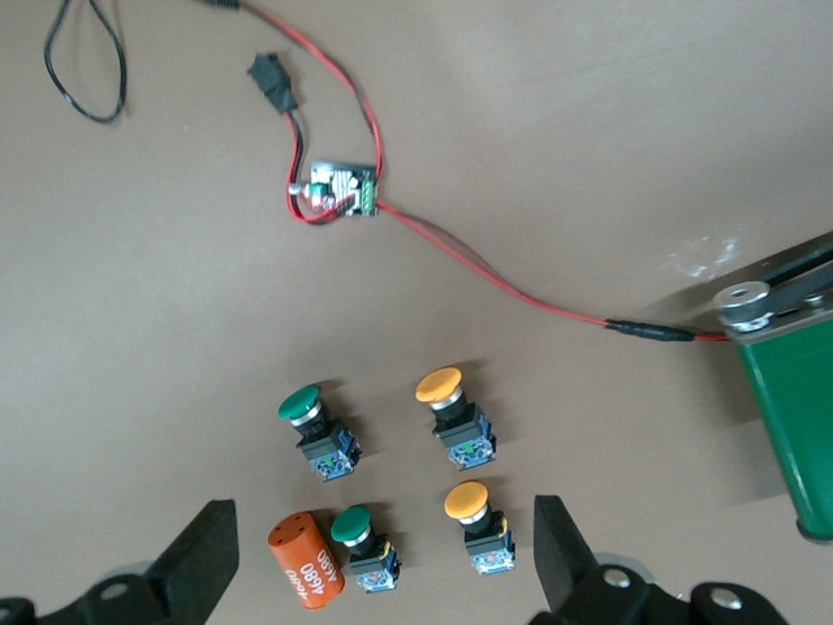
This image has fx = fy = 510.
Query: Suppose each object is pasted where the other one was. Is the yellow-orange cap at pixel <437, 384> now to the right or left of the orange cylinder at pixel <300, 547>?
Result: left
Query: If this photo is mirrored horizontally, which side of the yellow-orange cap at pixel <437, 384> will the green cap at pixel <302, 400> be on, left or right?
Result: right
